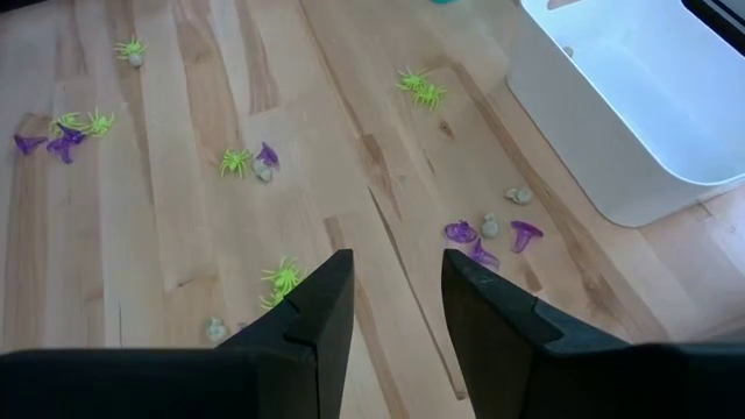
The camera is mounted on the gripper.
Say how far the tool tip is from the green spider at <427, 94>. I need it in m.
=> 0.273 metres
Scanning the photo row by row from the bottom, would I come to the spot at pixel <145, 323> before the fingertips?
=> Yes
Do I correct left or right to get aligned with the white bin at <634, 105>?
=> Right
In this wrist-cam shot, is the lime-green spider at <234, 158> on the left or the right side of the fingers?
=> Left
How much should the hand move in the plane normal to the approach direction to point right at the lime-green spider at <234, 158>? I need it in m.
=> 0.131 metres left; 0.022 metres down
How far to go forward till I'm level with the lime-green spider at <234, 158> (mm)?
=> 231 millimetres
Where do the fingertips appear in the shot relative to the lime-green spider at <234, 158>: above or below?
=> Below
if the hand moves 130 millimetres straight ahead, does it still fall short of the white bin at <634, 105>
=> Yes
